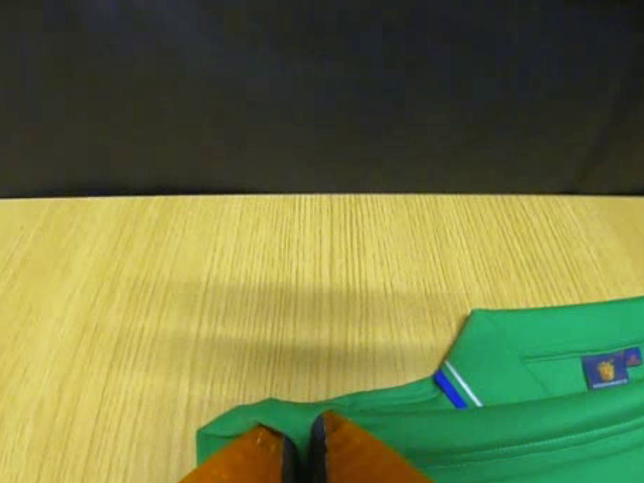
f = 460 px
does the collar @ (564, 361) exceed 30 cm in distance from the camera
nope
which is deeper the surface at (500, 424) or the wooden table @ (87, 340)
Looks like the wooden table @ (87, 340).
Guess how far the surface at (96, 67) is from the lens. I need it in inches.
8.2 in, roughly.
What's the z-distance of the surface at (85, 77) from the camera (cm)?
Its depth is about 21.3 cm.
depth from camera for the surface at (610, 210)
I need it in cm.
The depth is 27.6 cm.
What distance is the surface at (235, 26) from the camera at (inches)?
Somewhere near 7.8 in.
